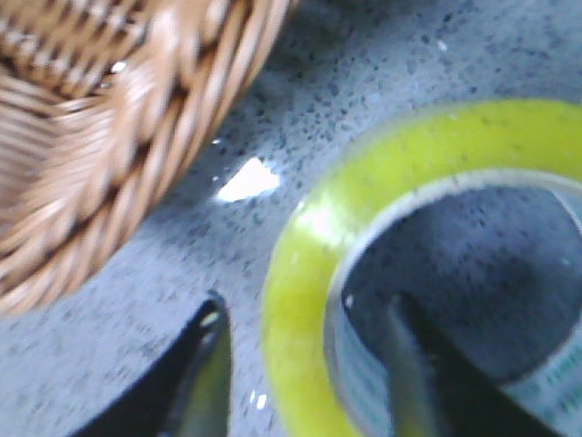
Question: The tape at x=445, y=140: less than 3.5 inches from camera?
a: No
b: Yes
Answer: a

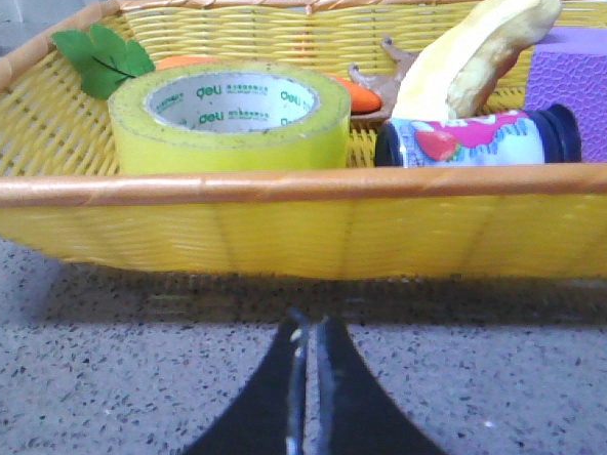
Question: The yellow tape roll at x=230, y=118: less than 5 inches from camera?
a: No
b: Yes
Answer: a

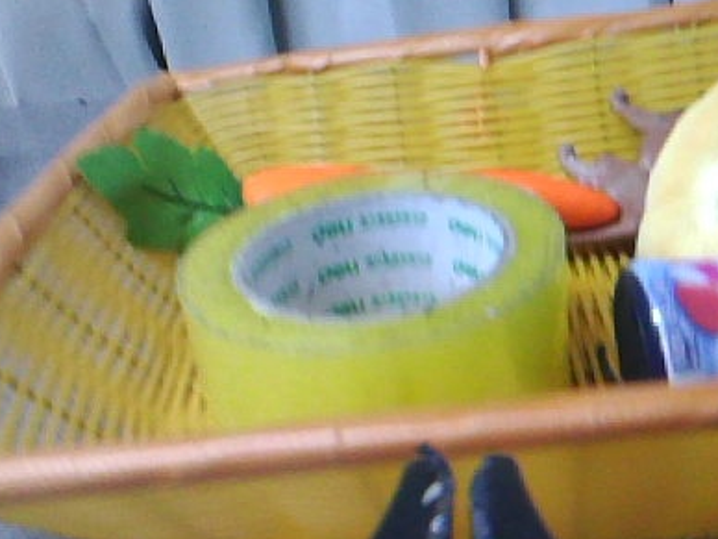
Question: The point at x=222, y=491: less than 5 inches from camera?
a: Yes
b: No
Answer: b

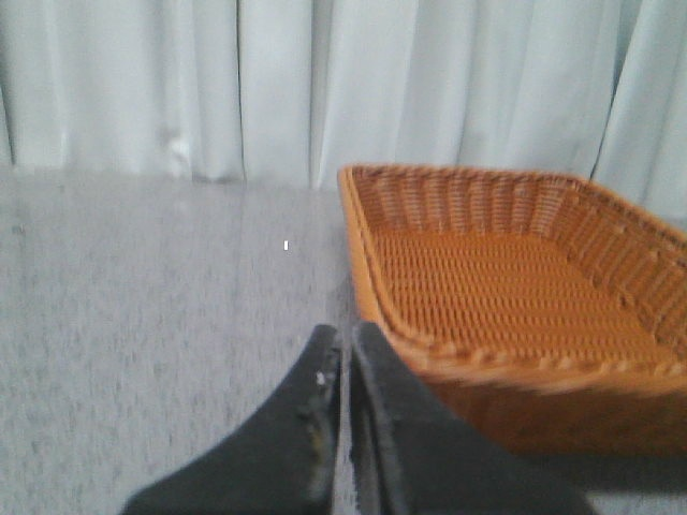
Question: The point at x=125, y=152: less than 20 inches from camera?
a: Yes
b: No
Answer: b

